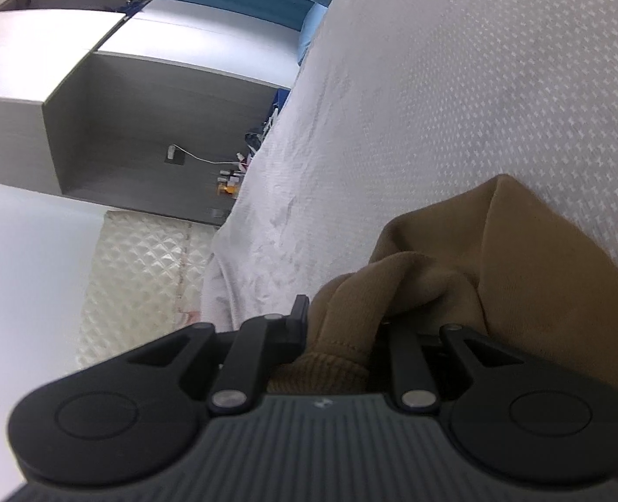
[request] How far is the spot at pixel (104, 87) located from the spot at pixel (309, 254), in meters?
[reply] Around 1.360 m.
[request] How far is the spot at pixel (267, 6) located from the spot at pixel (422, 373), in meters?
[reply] Around 2.120 m.
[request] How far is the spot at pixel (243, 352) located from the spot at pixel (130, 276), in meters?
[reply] Around 1.177 m.
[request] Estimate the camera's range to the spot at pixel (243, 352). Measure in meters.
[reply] Around 0.078 m.
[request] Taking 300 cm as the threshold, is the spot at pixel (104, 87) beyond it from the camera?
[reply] No.
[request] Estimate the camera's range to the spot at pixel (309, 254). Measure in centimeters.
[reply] Around 38.7 cm.
